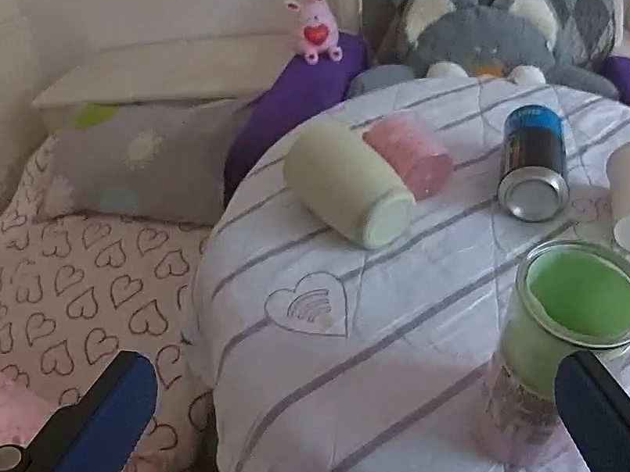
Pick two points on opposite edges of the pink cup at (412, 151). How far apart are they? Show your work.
Physical size ~ 8.6 cm
Endpoints: (383, 118), (443, 186)
Apparent size = sqrt((443 - 383)**2 + (186 - 118)**2) = 91 px
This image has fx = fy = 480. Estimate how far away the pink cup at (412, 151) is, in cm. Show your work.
Distance from the camera = focal length * physical size / apparent size = 480 * 8.6 / 91 = 45.4 cm
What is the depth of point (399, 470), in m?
0.27
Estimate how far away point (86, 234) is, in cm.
110.5
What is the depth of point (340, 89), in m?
0.99
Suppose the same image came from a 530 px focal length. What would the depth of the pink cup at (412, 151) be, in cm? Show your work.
Distance from the camera = focal length * physical size / apparent size = 530 * 8.6 / 91 = 50.1 cm
